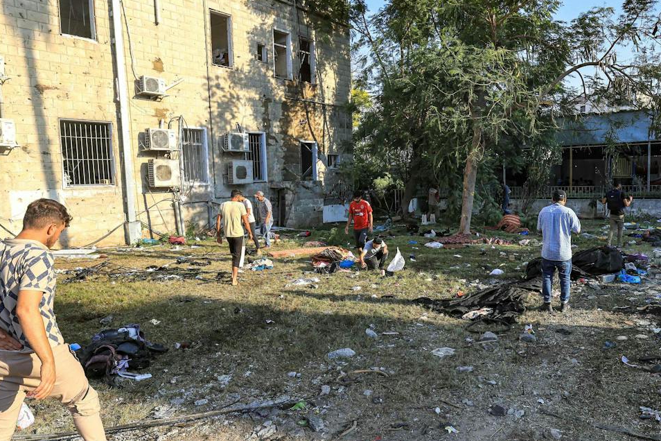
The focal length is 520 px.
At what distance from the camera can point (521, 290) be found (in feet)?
23.8

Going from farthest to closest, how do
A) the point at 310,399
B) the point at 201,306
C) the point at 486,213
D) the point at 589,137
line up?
1. the point at 589,137
2. the point at 486,213
3. the point at 201,306
4. the point at 310,399

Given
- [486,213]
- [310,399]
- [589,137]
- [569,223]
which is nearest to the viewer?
[310,399]

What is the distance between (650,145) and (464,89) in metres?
10.4

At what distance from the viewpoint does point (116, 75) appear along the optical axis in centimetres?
1314

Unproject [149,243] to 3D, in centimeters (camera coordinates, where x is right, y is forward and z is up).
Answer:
(-424, 1331, -56)

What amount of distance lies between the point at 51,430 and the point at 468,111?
11178mm

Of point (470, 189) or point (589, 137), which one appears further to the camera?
point (589, 137)

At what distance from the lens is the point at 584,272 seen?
27.3 feet

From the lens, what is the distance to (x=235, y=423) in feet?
13.5

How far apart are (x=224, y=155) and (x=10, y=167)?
5.24 meters

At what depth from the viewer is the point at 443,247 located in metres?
12.2

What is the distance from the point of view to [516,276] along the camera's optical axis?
27.9 feet

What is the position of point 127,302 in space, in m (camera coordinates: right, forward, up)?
(-2.70, 7.56, -1.12)

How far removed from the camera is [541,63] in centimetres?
1405

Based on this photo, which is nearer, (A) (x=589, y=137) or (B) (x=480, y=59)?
(B) (x=480, y=59)

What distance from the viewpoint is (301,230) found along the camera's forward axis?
16.9 m

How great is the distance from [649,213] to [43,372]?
20.1 metres

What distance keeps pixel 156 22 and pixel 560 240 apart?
1180cm

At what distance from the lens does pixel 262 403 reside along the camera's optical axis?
173 inches

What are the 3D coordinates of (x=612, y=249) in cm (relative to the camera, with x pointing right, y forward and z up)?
(504, 853, -51)

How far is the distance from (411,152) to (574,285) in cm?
1033
